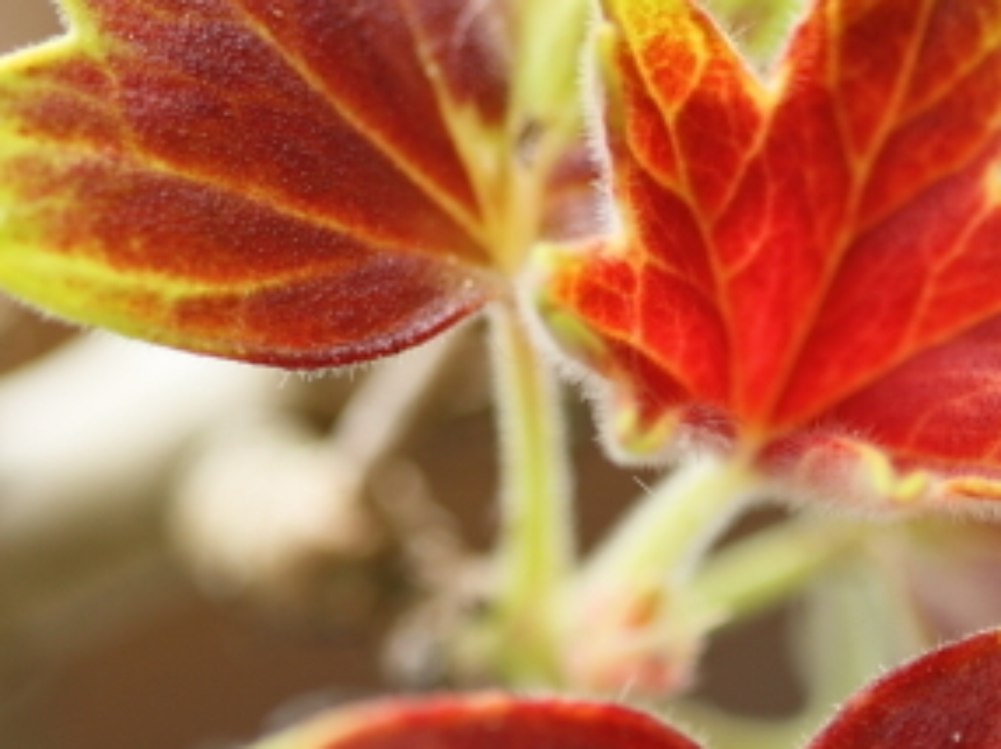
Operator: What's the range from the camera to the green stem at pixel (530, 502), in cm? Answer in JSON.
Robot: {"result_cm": 13.7}
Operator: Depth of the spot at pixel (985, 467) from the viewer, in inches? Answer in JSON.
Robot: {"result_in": 4.6}
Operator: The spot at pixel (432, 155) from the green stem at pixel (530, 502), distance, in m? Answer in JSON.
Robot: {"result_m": 0.019}
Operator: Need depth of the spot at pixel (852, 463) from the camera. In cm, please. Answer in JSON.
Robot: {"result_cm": 11.8}
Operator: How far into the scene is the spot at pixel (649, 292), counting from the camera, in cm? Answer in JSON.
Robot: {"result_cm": 11.7}
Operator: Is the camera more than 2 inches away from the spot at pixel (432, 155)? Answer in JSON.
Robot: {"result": true}
